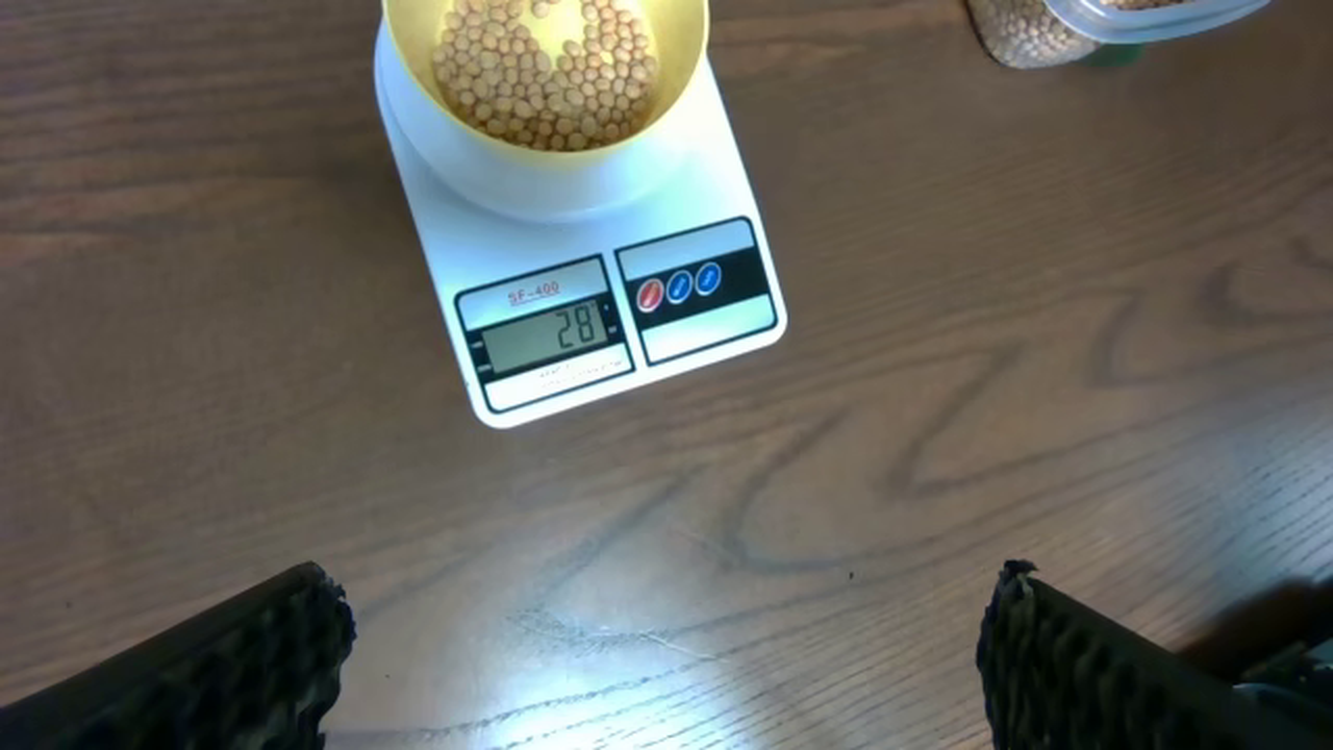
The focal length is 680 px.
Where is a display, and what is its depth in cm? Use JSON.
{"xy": [525, 342], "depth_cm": 29.9}
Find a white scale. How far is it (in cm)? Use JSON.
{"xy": [594, 305], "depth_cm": 30.6}
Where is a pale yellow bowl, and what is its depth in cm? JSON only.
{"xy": [419, 30], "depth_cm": 26.0}
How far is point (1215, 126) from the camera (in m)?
0.414
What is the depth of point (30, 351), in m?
0.276
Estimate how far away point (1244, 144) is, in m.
0.417
